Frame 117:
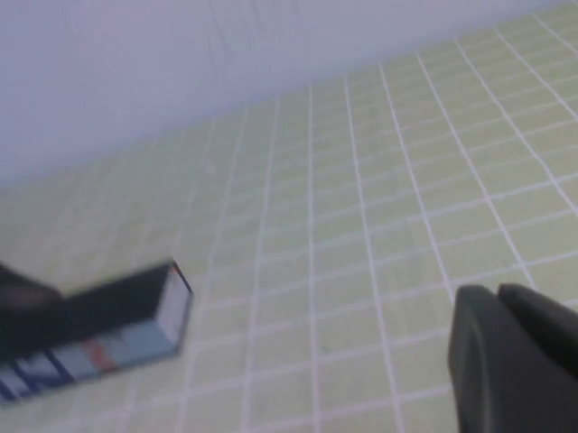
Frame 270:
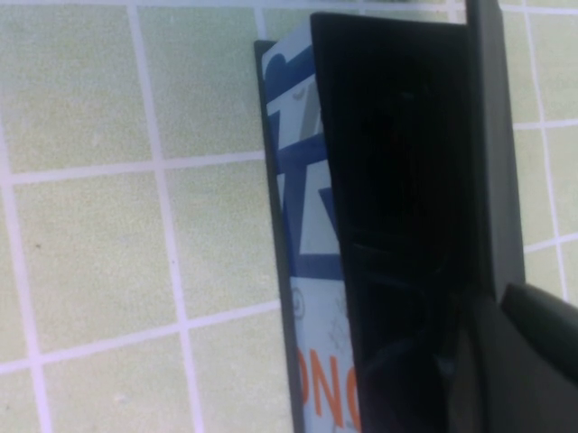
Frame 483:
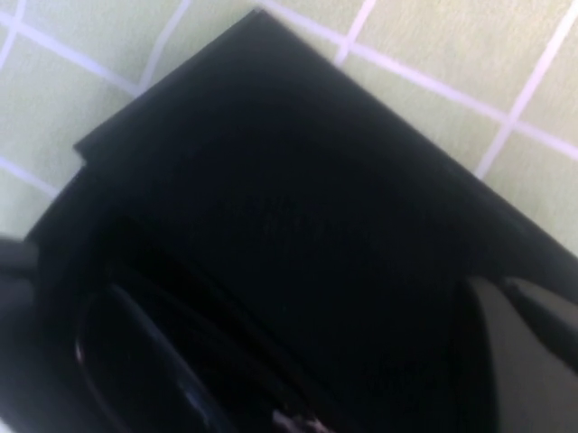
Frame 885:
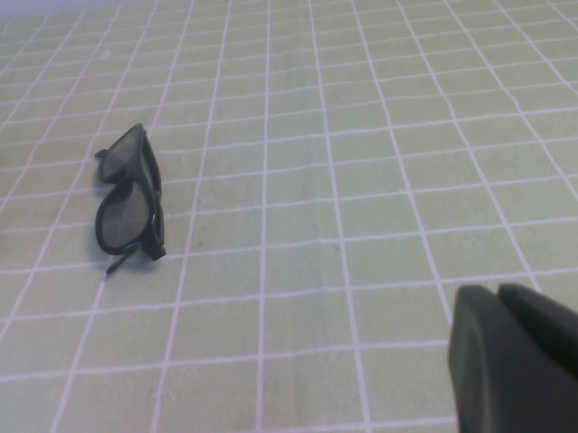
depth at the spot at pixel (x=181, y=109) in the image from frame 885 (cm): 50.1
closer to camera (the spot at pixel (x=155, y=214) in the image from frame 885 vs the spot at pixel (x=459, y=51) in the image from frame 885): spot at pixel (x=155, y=214) in the image from frame 885
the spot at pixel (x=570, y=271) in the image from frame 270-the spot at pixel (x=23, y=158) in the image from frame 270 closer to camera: spot at pixel (x=23, y=158) in the image from frame 270
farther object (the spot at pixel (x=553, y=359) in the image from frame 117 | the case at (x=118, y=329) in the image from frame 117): case at (x=118, y=329) in the image from frame 117
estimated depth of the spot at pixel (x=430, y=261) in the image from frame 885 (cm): 32.2
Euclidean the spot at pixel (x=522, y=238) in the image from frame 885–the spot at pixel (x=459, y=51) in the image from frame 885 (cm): 26.1
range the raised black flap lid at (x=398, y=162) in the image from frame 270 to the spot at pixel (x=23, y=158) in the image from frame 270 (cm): 10.2
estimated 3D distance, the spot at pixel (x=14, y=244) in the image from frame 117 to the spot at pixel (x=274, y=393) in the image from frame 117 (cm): 51.3
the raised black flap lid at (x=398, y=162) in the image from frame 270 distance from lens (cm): 15.6
